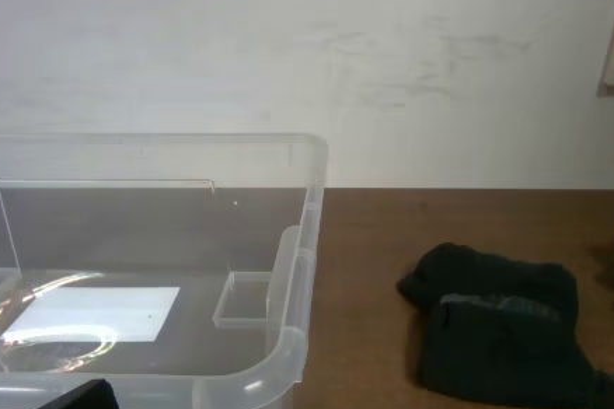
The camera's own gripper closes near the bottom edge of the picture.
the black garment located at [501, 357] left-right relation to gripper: right
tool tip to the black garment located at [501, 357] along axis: 6.9 in
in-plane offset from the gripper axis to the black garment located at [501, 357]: right by 4.4 in, then down by 5.1 in
